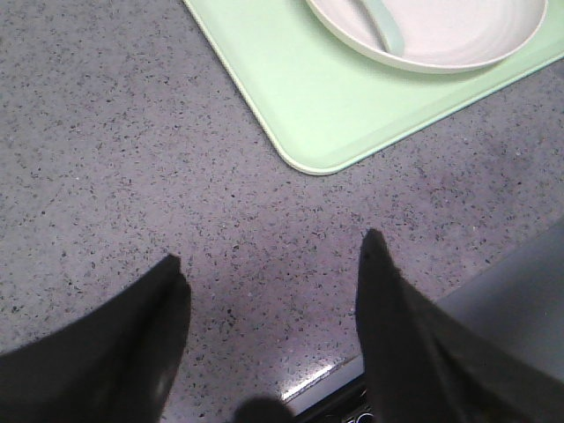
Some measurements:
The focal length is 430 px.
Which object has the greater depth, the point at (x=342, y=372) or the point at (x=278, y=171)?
I think the point at (x=278, y=171).
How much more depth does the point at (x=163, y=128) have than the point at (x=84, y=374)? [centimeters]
It's 25.4 centimetres deeper.
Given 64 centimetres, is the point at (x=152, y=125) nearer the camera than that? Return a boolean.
True
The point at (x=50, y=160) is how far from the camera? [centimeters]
30.1 centimetres.
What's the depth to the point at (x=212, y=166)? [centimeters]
31.3 centimetres from the camera.
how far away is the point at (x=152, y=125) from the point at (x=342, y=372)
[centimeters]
Just about 21.5 centimetres.
